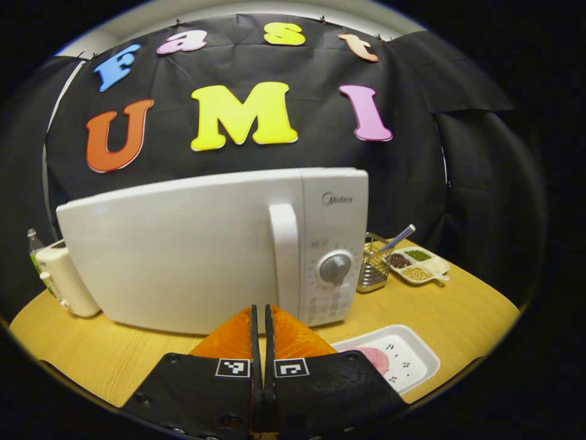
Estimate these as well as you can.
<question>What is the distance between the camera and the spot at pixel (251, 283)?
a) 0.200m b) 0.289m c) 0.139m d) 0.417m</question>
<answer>a) 0.200m</answer>
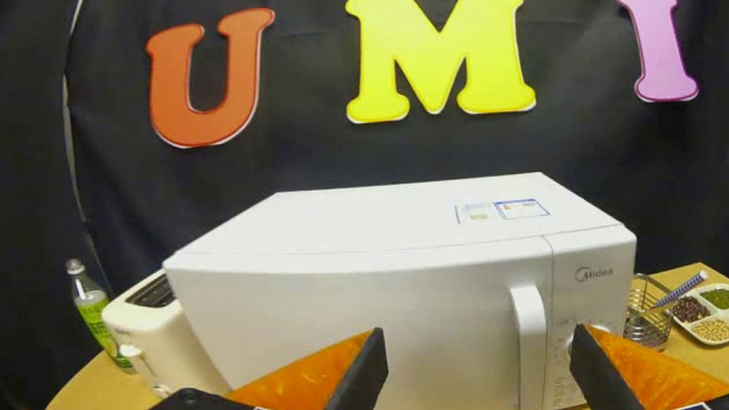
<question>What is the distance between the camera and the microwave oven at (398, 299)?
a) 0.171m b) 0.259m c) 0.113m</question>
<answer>b) 0.259m</answer>
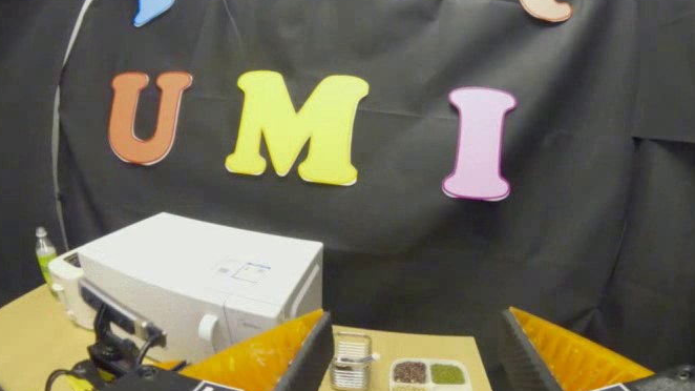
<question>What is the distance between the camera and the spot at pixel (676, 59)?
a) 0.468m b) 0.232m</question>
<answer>a) 0.468m</answer>
